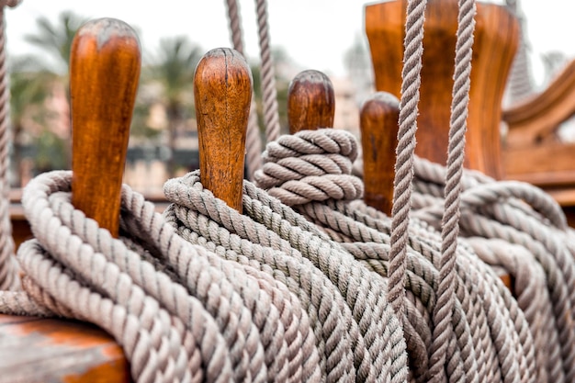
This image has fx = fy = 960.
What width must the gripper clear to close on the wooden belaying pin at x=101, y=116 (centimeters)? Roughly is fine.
I'd put it at 5 cm.
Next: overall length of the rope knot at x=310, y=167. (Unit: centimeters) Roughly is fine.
Approximately 10 cm.
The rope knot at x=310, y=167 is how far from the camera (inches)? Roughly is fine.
Its depth is about 36 in.
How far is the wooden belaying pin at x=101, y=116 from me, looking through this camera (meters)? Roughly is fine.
I'd say 0.85 m.
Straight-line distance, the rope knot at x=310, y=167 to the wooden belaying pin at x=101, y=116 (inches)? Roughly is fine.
The distance is about 8 in.
